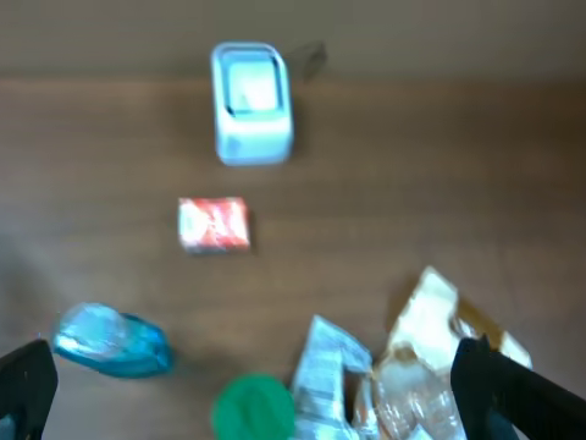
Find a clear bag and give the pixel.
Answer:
[414,401]

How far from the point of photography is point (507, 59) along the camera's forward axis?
2.203ft

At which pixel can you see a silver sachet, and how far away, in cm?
(335,372), 39.0 cm

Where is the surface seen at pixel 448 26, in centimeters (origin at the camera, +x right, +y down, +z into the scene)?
(22.2, -27.8, 58.8)

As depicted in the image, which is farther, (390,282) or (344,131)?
(344,131)

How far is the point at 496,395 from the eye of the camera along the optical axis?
0.269 feet

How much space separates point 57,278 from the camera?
1.317 feet

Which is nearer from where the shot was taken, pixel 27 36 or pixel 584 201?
pixel 27 36

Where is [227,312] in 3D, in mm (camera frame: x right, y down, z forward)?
(-72, 101, 428)

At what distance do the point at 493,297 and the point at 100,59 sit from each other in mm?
600

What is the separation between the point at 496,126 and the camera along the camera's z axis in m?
0.66

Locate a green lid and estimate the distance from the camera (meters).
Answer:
(253, 410), 0.317 meters

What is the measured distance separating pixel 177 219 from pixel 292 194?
0.15m

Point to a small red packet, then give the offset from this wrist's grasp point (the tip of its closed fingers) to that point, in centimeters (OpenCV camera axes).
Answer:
(215, 226), offset (-7.7, -2.6, 34.2)

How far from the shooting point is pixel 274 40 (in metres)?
0.55

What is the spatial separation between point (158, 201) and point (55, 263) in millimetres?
133

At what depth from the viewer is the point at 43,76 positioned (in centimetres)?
51.3

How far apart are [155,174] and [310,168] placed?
0.668ft

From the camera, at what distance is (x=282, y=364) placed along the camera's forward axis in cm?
41.7

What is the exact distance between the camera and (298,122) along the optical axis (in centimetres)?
57.0

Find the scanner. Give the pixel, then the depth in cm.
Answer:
[252, 100], 47.4 cm

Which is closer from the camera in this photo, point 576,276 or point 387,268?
point 387,268
